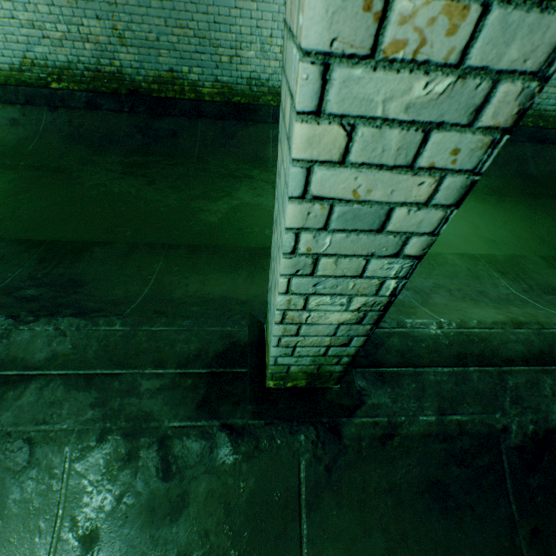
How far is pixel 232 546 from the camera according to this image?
1446 mm

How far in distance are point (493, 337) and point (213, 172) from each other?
160 inches

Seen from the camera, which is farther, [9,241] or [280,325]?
[9,241]

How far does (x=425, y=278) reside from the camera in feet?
10.0

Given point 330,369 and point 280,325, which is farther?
point 330,369

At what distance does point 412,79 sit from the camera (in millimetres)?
497

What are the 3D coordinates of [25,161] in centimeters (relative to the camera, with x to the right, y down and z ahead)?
(-371, -172, 409)

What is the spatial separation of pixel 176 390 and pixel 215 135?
14.6 ft

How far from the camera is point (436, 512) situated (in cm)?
159

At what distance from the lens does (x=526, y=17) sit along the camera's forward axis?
0.44 metres

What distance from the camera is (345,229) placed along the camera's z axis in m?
0.75

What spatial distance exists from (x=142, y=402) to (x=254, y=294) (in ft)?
4.06

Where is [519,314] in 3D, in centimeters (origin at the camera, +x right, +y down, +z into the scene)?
(215, 33, 248)

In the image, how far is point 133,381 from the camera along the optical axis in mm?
1742

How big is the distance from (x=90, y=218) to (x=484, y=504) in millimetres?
4556

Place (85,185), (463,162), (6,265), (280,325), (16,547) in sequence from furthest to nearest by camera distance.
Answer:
1. (85,185)
2. (6,265)
3. (16,547)
4. (280,325)
5. (463,162)

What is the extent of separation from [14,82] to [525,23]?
6.80 m

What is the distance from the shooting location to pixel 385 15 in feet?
1.41

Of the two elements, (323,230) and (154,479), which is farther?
(154,479)

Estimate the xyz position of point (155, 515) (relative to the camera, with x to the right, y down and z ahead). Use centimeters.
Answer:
(-64, 125, 146)

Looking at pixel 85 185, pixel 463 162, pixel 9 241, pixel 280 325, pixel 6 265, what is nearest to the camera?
pixel 463 162

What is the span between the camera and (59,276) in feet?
8.61

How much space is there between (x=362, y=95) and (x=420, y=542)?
84.7 inches
